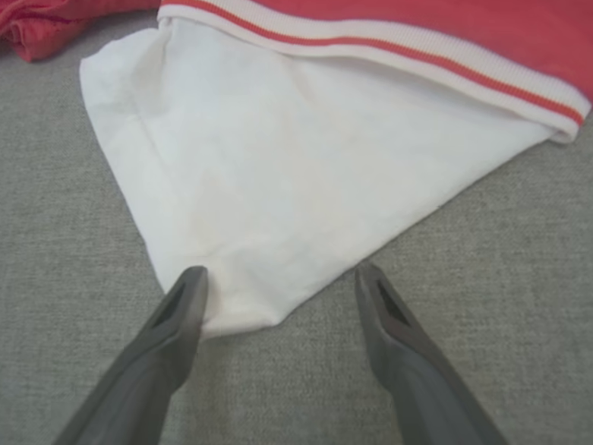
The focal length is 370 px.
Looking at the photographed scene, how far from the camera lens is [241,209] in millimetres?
120

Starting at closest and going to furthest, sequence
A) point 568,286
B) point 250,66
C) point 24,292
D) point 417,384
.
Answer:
point 417,384 → point 568,286 → point 24,292 → point 250,66

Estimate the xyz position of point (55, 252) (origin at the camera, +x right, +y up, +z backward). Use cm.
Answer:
(-8.3, -1.0, -12.5)

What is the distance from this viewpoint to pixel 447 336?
0.09 m

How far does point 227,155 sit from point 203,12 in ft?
0.21

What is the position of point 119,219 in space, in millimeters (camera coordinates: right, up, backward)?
(-60, 1, -126)

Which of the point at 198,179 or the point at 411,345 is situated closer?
the point at 411,345

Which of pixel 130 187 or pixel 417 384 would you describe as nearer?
pixel 417 384

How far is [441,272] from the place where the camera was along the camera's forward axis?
98mm

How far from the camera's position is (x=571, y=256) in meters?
0.09

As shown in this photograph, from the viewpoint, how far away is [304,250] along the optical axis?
11.1 cm

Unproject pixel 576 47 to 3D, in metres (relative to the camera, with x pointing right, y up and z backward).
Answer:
(0.087, 0.055, -0.119)

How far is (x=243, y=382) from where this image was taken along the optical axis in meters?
0.10

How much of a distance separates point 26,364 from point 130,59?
0.11 m

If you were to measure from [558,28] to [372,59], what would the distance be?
5.8 centimetres

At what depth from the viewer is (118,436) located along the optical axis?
0.06 metres

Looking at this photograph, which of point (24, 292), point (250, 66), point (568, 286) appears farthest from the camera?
point (250, 66)

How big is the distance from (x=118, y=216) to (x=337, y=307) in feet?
0.27

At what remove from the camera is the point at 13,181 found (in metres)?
0.15

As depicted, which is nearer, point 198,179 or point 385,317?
point 385,317

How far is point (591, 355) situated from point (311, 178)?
0.290 feet

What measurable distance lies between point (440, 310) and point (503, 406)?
0.086ft

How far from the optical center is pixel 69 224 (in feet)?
0.43
